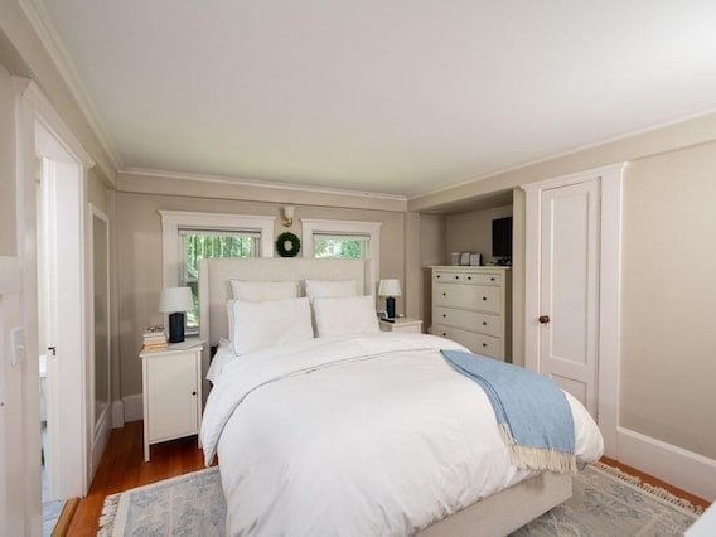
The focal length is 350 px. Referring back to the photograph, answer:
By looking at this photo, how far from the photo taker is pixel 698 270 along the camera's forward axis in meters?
2.32

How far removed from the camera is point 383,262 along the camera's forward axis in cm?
459

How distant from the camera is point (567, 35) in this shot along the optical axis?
4.72ft

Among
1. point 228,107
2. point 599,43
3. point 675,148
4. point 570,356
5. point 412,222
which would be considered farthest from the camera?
point 412,222

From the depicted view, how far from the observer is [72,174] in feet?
6.51

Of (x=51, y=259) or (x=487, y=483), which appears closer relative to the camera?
(x=487, y=483)

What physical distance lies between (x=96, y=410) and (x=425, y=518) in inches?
99.9

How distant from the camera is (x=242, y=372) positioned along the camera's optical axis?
6.76 ft

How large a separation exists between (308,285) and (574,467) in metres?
2.39

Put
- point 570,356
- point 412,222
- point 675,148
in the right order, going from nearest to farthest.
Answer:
point 675,148 → point 570,356 → point 412,222

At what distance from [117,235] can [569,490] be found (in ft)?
12.8

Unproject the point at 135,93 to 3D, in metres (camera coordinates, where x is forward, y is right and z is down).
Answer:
(1.79, -1.17, -0.92)

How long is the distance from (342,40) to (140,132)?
5.47 ft

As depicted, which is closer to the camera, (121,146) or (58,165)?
(58,165)

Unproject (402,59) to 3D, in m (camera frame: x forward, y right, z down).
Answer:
(1.57, 0.19, -0.92)

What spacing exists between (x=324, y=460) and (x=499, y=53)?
181 centimetres

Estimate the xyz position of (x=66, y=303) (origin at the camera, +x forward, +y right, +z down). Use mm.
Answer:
(1998, -1736, 205)

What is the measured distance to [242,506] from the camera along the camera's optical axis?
136 centimetres

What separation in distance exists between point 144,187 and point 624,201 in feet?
12.9

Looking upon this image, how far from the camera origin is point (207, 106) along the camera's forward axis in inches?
77.1

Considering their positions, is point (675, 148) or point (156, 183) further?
point (156, 183)

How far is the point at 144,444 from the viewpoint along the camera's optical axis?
257 centimetres

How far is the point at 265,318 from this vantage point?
275 cm
